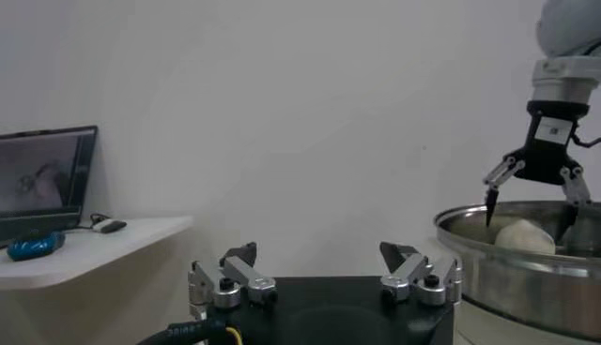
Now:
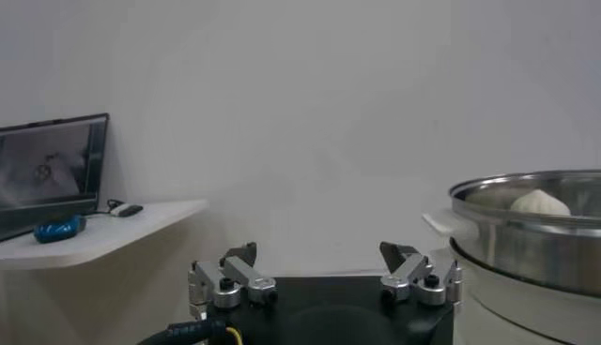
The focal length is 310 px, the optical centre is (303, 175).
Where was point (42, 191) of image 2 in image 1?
[24, 203]
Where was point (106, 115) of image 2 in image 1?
[95, 128]
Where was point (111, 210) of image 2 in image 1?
[93, 225]
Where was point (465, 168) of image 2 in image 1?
[453, 193]
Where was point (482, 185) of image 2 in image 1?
[467, 212]
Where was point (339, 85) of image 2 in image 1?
[330, 107]
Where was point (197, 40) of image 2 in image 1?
[191, 57]
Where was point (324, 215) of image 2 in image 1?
[312, 236]
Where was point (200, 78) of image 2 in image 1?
[192, 94]
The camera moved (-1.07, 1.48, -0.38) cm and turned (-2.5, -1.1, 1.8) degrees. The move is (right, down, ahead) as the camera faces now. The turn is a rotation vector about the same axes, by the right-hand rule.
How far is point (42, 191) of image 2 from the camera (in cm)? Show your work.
Match in image 1: (24, 203)
Lens distortion: small
Without the rotation = (24, 203) rotated by (2.5, 1.1, -1.8) degrees = (36, 198)
Parallax in y = 198 − 191 = 7 px, too small to triangulate
Depth ≈ 75.2 cm
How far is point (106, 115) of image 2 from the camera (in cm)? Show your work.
Match in image 1: (95, 128)
Lens distortion: small
Without the rotation = (95, 128) rotated by (2.5, 1.1, -1.8) degrees = (101, 121)
Parallax in y = 121 − 115 = 6 px, too small to triangulate
Depth ≈ 77.4 cm
